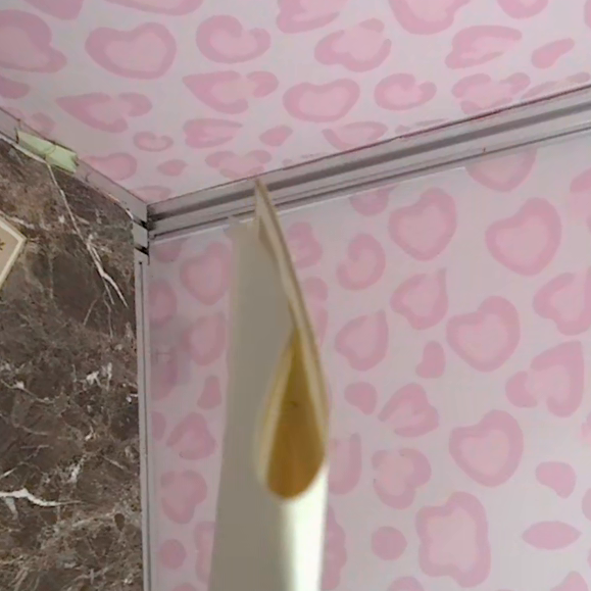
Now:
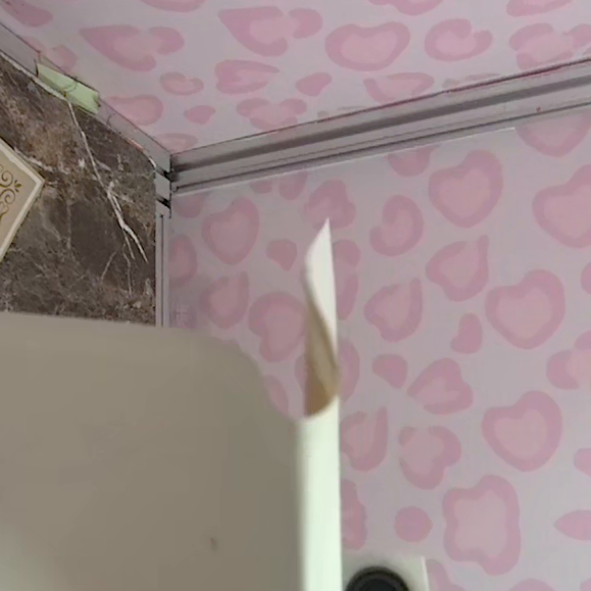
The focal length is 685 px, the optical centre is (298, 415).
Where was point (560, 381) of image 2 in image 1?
[519, 400]
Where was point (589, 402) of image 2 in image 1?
[547, 419]
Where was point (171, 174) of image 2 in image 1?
[149, 223]
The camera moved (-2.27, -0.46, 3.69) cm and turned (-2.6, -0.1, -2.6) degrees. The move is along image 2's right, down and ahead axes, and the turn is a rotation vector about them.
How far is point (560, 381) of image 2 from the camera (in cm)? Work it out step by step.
Same point in image 1: (519, 400)
Lens distortion: small
With the camera's turn undone = (519, 400) rotated by (2.6, 0.1, 2.6) degrees = (522, 379)
Disparity in x = 522 − 560 = -38 px
Pixels from centre = 522 − 298 = 224 px
Depth = (focal length × move right − pixels from centre × move ahead) ÷ disparity = (685 × (-2.27) − 224 × 3.69) ÷ (-38) = (-1554.95 − 826.56) ÷ (-38) = -2381.51 ÷ (-38) = 62.7 cm
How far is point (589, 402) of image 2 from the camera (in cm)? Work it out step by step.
Same point in image 1: (547, 419)
Lens distortion: small
With the camera's turn undone = (547, 419) rotated by (2.6, 0.1, 2.6) degrees = (549, 399)
Disparity in x = 549 − 589 = -40 px
Pixels from centre = 549 − 298 = 251 px
Depth = (focal length × move right − pixels from centre × move ahead) ÷ disparity = (685 × (-2.27) − 251 × 3.69) ÷ (-40) = (-1554.95 − 926.19) ÷ (-40) = -2481.14 ÷ (-40) = 62.0 cm
